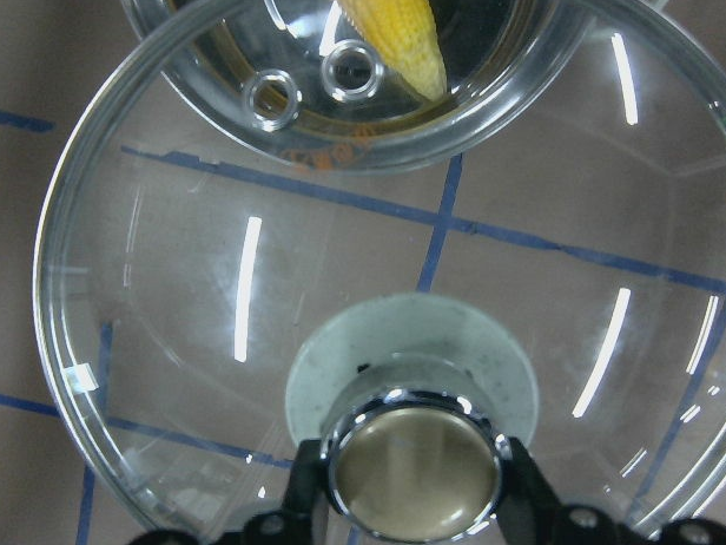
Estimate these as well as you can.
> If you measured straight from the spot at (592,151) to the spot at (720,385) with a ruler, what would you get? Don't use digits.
Two hundred nineteen millimetres.
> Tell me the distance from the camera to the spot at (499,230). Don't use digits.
Four hundred thirteen millimetres.
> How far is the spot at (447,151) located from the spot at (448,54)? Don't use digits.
One hundred six millimetres.
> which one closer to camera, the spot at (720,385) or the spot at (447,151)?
The spot at (447,151).
